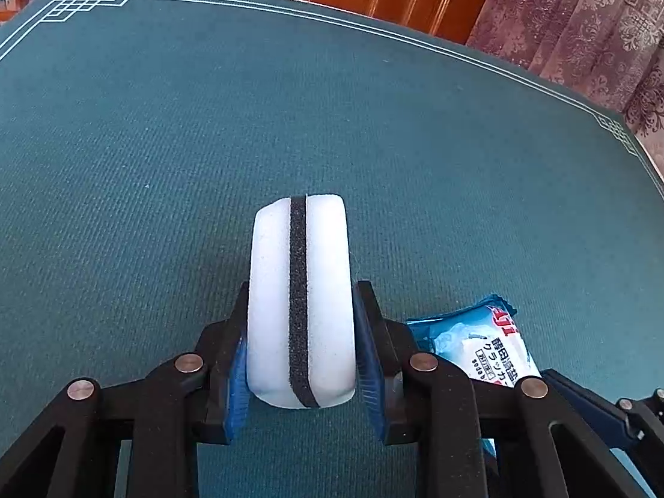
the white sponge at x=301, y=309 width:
2.8 centimeters.
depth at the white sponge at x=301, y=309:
9.3 centimeters.
